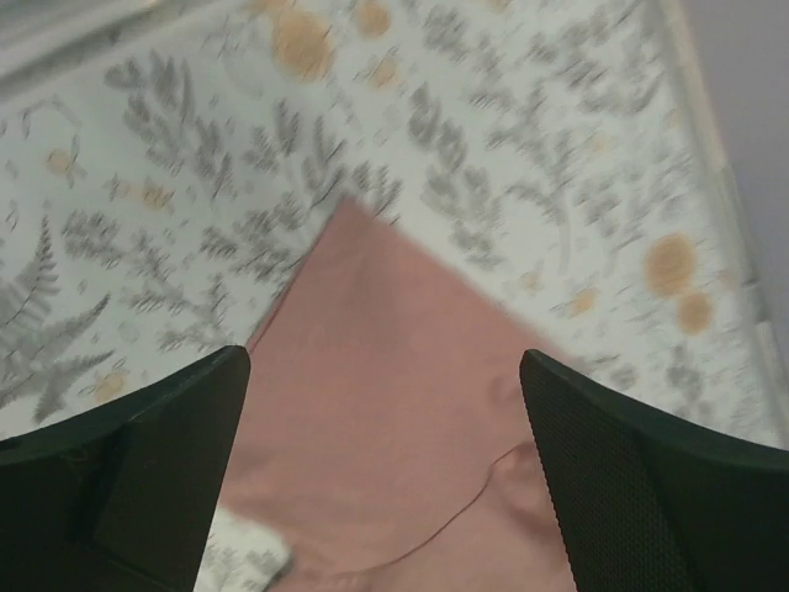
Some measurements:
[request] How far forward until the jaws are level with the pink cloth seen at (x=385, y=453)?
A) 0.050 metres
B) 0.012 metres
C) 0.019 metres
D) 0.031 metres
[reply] D)
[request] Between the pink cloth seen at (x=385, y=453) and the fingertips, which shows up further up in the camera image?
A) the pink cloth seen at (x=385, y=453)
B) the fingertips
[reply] B)
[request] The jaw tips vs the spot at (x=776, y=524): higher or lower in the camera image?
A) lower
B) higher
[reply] B)
